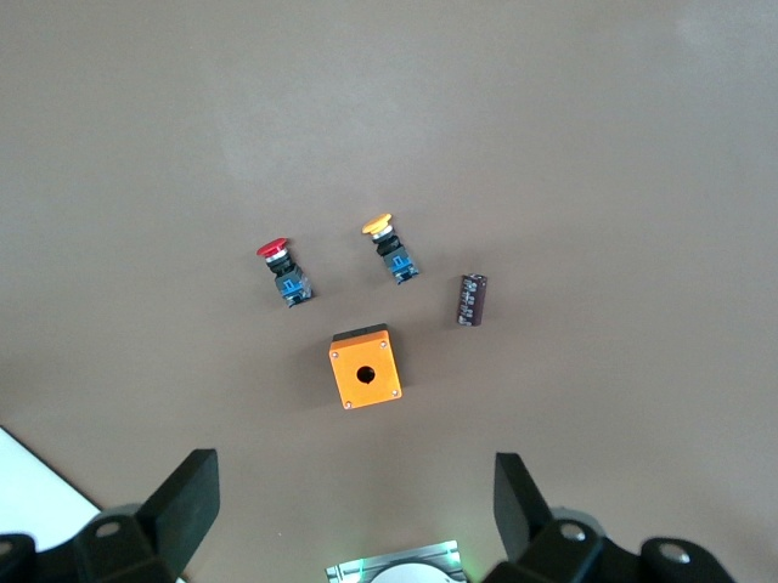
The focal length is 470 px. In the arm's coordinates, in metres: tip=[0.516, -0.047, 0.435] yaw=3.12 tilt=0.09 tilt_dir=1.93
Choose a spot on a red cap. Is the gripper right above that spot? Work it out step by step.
Red cap: pixel (274, 248)
Going straight down, the gripper lands at: (368, 273)
Gap right in the picture ≈ -0.111 m
Gap up in the picture ≈ 0.036 m
Picture right, in the arm's axes = (cos(yaw), sin(yaw)) = (cos(3.12), sin(3.12)) = (-1.000, 0.022)
Picture up, in the arm's axes = (-sin(yaw), cos(yaw)) = (-0.022, -1.000)
Move = gap right × picture right + gap up × picture up = -0.111 × (-1.000, 0.022) + 0.036 × (-0.022, -1.000) = (0.110, -0.038) m
New position = tip + move = (0.516, -0.047) + (0.110, -0.038) = (0.626, -0.085) m
Length of the move = √(0.110² + (-0.038)²) = 0.116 m
Lined up (within 0.02 m)? 0.116 ≥ 0.02, so no
